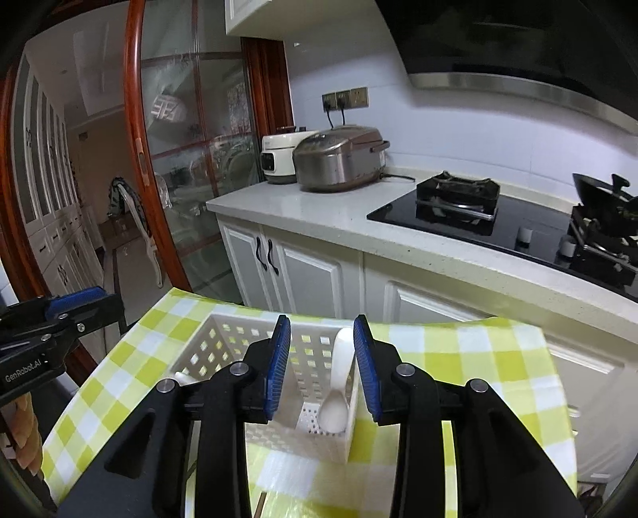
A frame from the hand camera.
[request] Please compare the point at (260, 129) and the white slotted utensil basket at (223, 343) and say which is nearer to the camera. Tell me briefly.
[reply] The white slotted utensil basket at (223, 343) is closer to the camera.
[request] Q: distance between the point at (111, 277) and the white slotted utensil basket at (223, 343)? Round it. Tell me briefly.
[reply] My estimate is 136 inches.
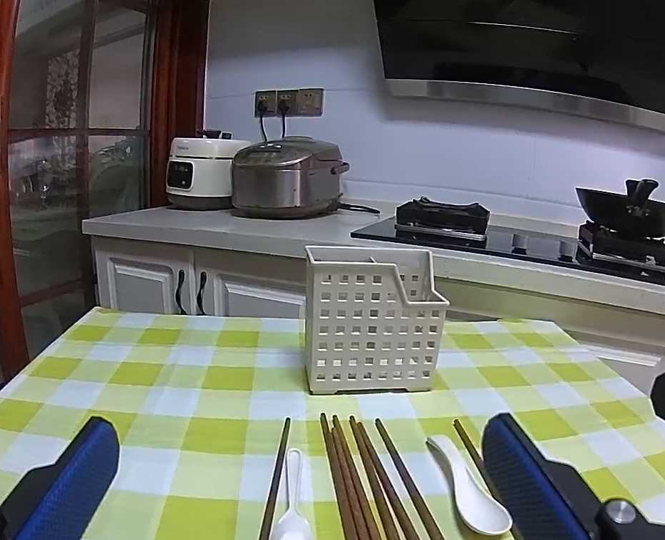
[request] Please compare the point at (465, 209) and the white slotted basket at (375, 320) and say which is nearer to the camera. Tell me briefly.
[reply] The white slotted basket at (375, 320) is closer to the camera.
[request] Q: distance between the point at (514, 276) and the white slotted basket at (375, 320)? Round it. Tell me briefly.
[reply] My estimate is 16 inches.
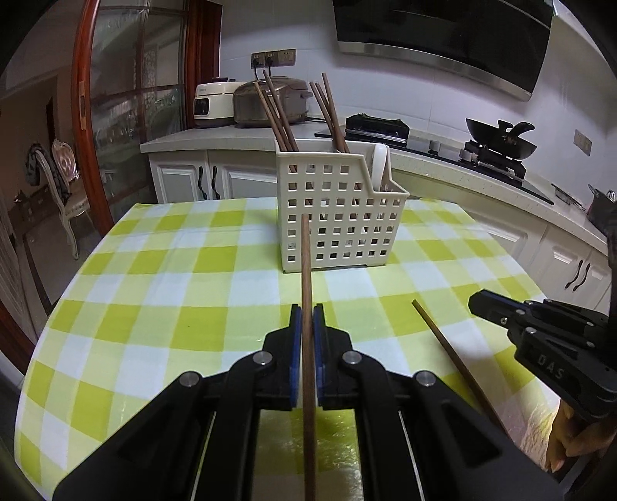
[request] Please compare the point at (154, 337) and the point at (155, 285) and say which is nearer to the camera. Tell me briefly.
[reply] The point at (154, 337) is closer to the camera.
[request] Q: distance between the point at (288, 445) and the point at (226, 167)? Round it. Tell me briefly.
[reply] My estimate is 31 inches.
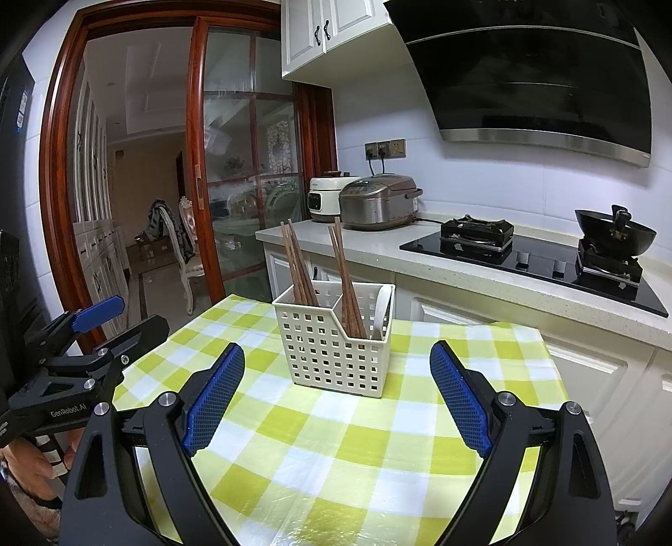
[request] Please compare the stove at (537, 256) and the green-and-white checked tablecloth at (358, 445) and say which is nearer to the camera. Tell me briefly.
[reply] The green-and-white checked tablecloth is closer to the camera.
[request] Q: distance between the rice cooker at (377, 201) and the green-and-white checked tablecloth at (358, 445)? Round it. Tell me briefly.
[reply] My estimate is 33 inches.
